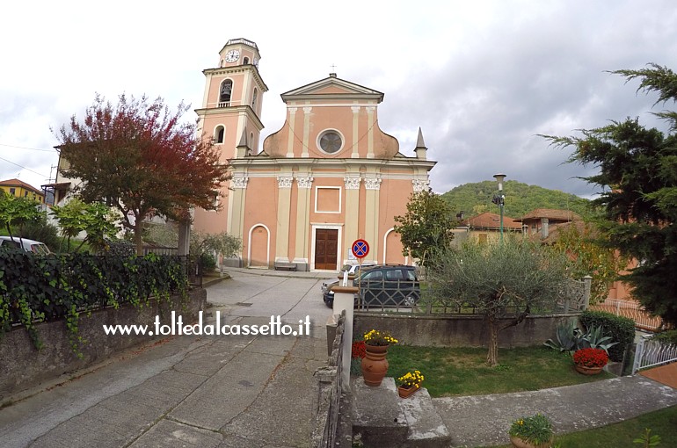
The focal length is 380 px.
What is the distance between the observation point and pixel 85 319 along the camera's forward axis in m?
5.43

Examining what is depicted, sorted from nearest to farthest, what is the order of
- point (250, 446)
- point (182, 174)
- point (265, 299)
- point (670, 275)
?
point (250, 446)
point (670, 275)
point (182, 174)
point (265, 299)

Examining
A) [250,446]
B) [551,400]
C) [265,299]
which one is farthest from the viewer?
[265,299]

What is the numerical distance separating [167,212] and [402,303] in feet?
21.9

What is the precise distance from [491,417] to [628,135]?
4.33 meters

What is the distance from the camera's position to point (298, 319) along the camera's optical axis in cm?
977

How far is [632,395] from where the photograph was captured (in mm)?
6824

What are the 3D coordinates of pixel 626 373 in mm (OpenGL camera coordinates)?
(6305, -3282, -8234)

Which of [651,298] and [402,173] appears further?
[402,173]

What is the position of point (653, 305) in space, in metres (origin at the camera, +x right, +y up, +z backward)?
(3.96, -1.02, -4.73)

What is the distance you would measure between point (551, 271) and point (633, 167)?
3.14m

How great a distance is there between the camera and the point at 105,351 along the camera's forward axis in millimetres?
5836

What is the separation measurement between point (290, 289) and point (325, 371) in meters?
13.0

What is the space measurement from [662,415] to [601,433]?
1.62 metres

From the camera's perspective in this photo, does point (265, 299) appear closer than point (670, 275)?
No

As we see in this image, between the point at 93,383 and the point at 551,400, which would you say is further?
the point at 551,400

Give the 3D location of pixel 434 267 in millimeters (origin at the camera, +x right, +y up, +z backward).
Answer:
(2222, -1004, -8680)

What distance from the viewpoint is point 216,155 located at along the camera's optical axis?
43.7 ft

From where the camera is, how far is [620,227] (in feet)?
14.5

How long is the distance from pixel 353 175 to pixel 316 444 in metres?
23.6

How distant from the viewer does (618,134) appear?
486 cm

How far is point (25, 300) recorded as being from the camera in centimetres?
435

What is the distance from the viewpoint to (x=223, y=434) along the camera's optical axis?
3.86m
